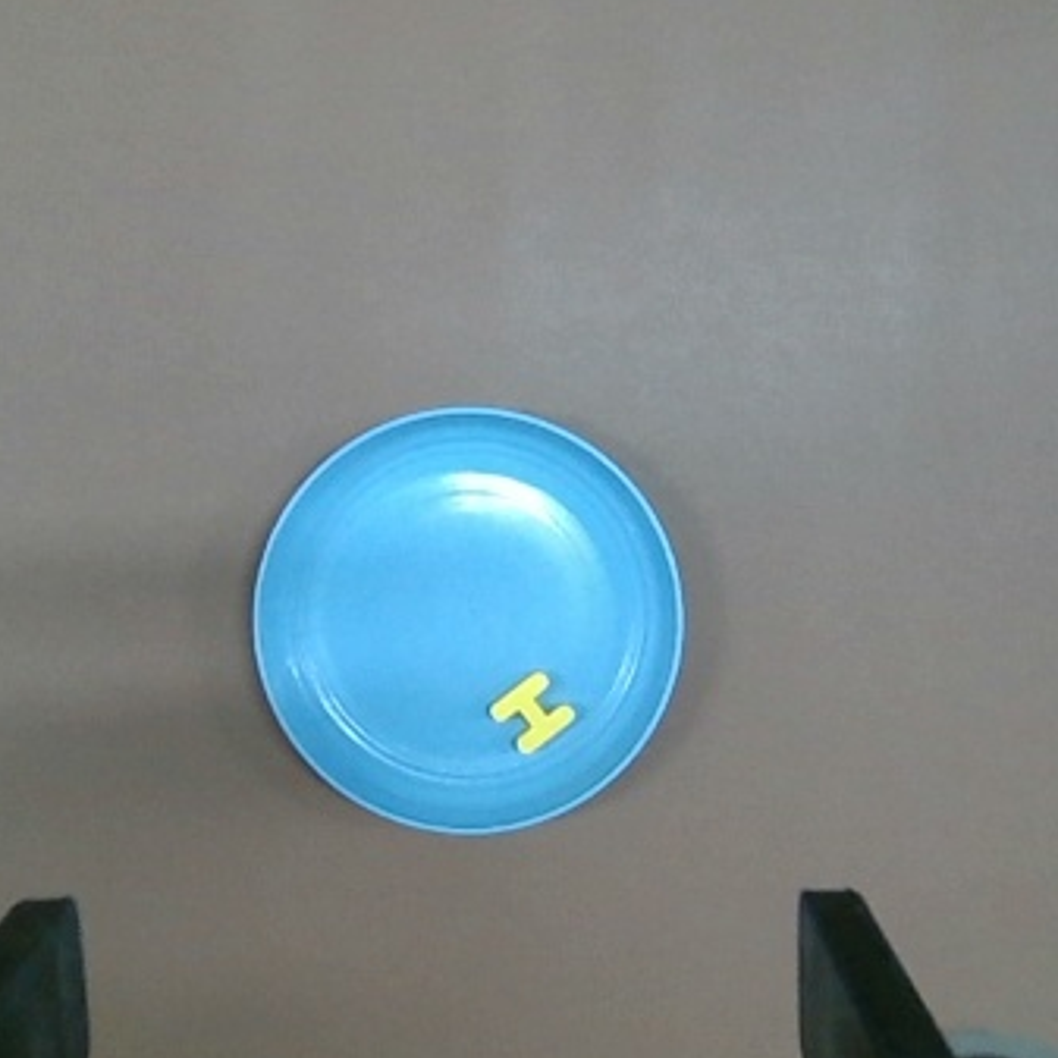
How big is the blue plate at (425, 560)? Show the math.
True span ≈ 19.9 cm
Edge pixels: (252, 621), (685, 621)
Span in the image = 685 - 252 = 433 px
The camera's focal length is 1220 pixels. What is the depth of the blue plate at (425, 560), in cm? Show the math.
Depth = focal length · true span / span in the image = 1220 · 19.9 / 433 = 56.1 cm
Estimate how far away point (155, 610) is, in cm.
57.9
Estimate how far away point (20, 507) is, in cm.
57.7
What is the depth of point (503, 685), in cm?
57.6
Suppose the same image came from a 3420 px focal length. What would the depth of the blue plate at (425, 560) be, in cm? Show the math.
Depth = focal length · true span / span in the image = 3420 · 19.9 / 433 = 157.2 cm
